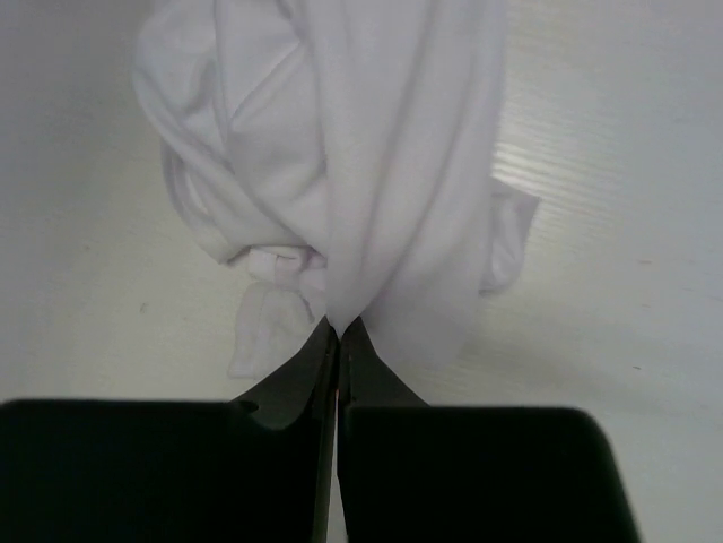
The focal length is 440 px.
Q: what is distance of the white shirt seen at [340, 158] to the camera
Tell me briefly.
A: About 144 millimetres from the camera.
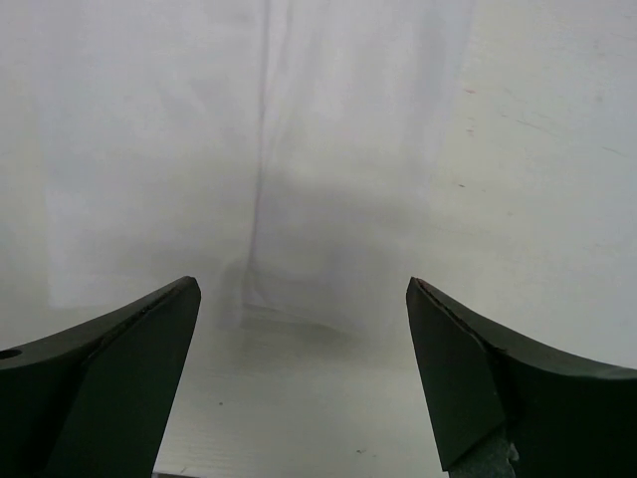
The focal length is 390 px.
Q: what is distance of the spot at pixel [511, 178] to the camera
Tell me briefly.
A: About 232 millimetres from the camera.
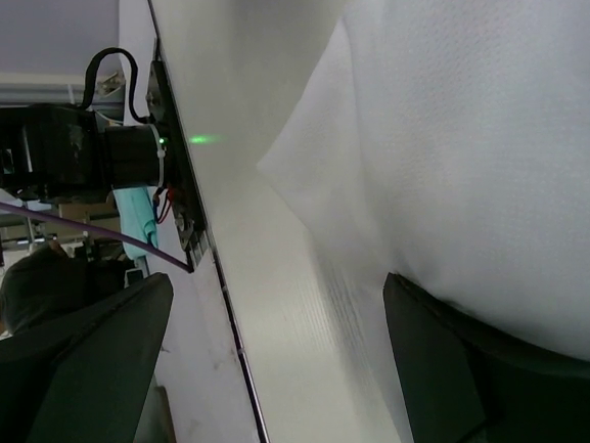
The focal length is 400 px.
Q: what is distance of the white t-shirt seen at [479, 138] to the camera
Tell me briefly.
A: About 113 millimetres from the camera.
